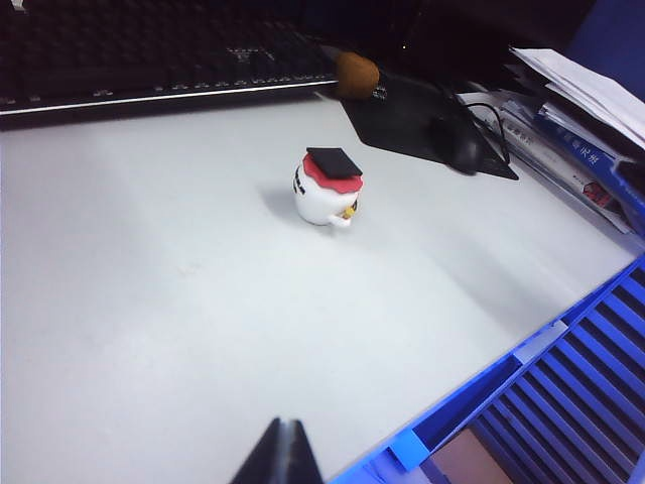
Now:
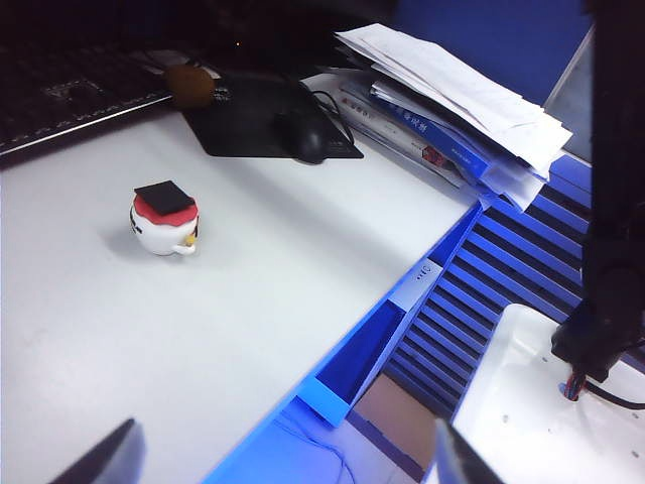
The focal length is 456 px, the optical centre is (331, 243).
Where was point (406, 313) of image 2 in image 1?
[520, 367]
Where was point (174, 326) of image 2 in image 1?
[321, 296]
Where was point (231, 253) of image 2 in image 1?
[380, 239]
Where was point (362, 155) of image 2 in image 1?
[517, 177]
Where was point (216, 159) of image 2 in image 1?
[370, 149]
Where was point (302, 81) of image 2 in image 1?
[458, 94]
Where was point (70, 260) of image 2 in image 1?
[229, 207]
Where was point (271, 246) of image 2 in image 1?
[421, 243]
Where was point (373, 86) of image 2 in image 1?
[544, 106]
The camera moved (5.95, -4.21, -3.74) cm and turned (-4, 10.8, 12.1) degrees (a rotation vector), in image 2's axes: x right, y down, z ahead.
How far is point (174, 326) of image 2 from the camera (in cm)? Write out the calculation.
In image 1: (321, 296)
Lens distortion: small
Without the rotation = (321, 296) rotated by (4, -10.8, -12.1) degrees = (243, 275)
Shift in x = 243 - 174 = 69 px
Pixels from centre = 243 - 331 = -88 px
Depth = (focal length · move right - pixels from centre · move ahead) / shift = (456 · 5.95 - (-88) · (-3.74)) / 69 = (2713.2 - 329.12) / 69 = 2384.08 / 69 = 34.6 cm
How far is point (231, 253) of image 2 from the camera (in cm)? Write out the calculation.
In image 1: (380, 239)
Lens distortion: small
Without the rotation = (380, 239) rotated by (4, -10.8, -12.1) degrees = (289, 206)
Shift in x = 289 - 231 = 58 px
Pixels from centre = 289 - 331 = -42 px
Depth = (focal length · move right - pixels from centre · move ahead) / shift = (456 · 5.95 - (-42) · (-3.74)) / 58 = (2713.2 - 157.08) / 58 = 2556.12 / 58 = 44.1 cm
